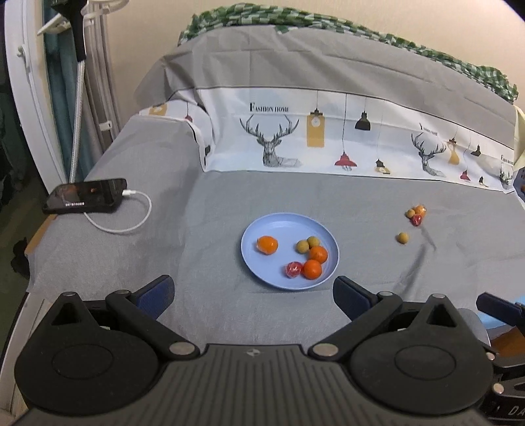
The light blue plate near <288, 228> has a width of 0.199 m.
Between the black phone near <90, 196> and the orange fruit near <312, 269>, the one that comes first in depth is the black phone.
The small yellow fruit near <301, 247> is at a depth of 0.491 m.
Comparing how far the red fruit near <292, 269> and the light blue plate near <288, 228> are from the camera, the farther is the light blue plate.
